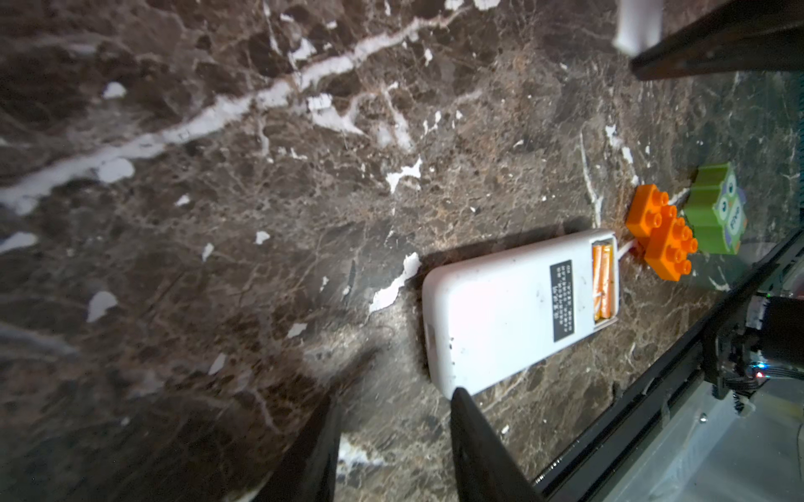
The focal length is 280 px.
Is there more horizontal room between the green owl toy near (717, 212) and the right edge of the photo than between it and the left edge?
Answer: no
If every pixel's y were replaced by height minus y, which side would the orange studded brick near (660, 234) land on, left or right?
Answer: right
